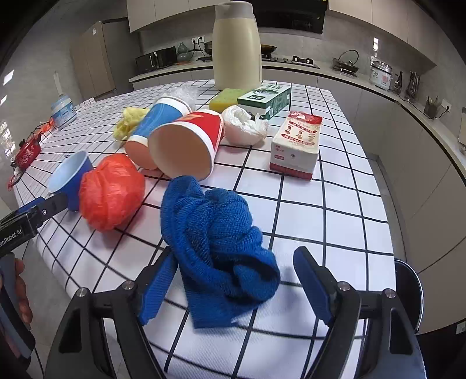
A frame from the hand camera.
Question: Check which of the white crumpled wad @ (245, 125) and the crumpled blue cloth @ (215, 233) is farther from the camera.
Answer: That's the white crumpled wad.

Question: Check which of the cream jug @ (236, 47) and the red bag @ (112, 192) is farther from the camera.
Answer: That's the cream jug.

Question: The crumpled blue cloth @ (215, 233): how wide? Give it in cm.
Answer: 5.5 cm or so.

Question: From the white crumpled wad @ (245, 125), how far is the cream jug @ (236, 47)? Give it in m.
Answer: Close to 0.279 m.

